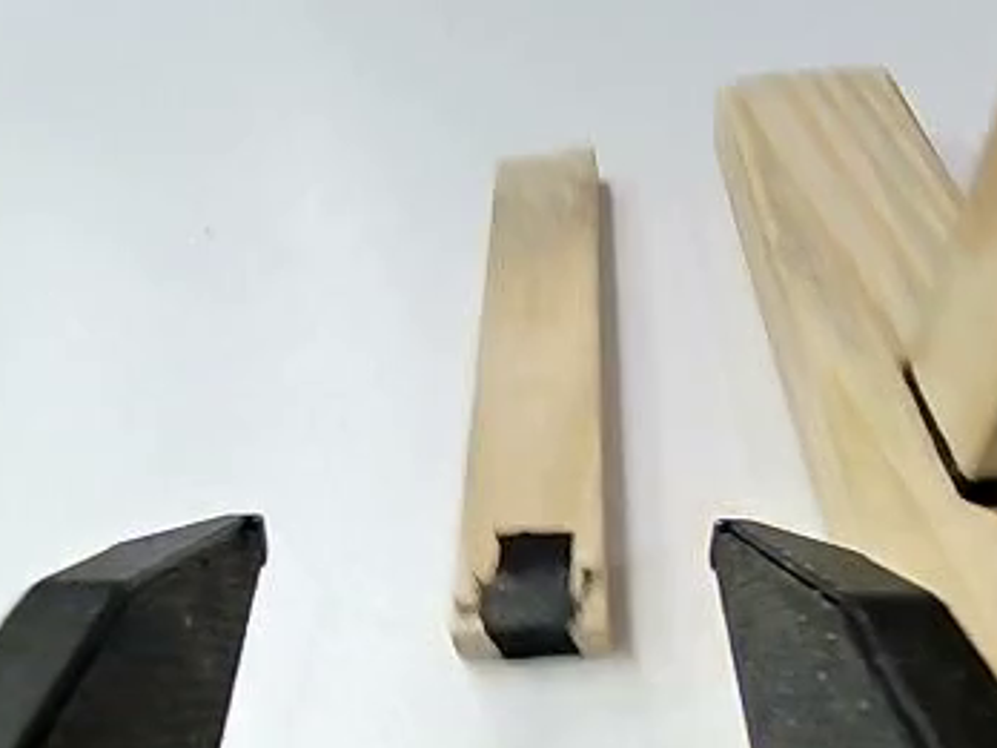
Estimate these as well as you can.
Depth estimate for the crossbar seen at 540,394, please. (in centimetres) 16.3
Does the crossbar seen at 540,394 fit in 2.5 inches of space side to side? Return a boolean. true
